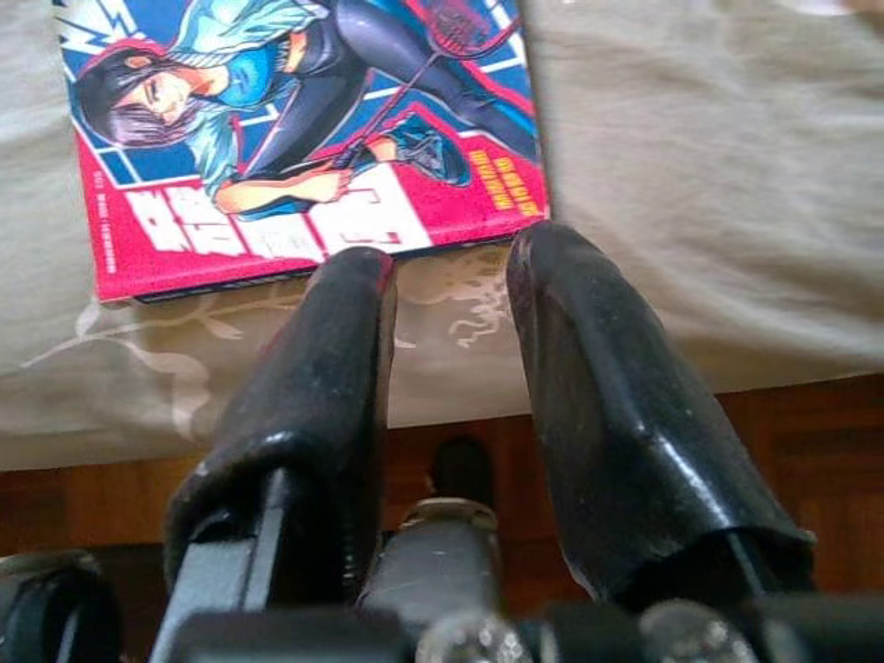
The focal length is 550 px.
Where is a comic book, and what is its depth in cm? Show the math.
Location: (263, 137)
Endpoints: (79, 153), (529, 88)
Size in the image = sqrt((529 - 79)^2 + (153 - 88)^2) = 455 px
Actual size ≈ 20.9 cm
Depth = focal length * actual size / size in the image = 550 * 20.9 / 455 = 25.3 cm
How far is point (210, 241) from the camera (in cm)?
25.4
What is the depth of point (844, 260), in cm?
23.5
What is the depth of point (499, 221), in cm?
23.9
